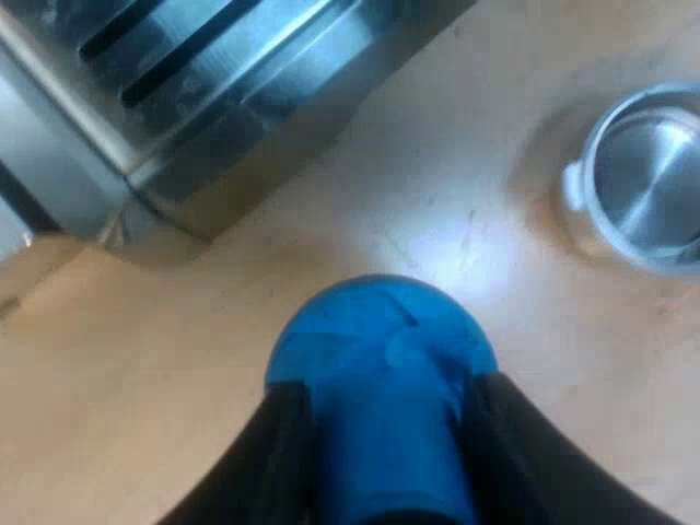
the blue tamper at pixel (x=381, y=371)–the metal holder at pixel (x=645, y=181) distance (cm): 16.4
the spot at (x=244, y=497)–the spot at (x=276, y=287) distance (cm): 15.3
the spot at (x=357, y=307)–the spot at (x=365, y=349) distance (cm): 1.2
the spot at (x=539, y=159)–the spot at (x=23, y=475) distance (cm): 20.9
